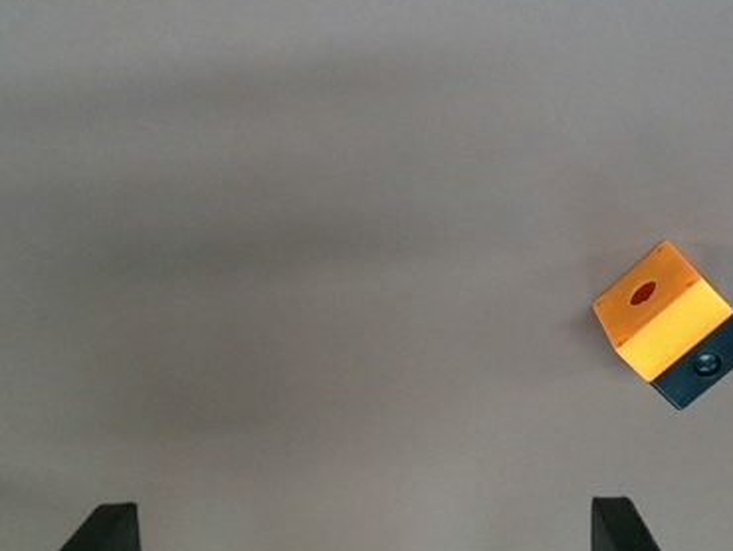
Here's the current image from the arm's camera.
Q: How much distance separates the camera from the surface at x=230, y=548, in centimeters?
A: 65.0 centimeters
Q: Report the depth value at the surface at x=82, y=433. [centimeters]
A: 61.7 centimeters
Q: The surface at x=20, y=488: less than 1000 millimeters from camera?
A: yes
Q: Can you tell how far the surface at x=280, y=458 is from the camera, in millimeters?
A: 615 millimeters
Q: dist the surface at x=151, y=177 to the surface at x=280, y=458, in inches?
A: 9.4 inches
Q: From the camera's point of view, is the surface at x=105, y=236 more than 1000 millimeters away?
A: no
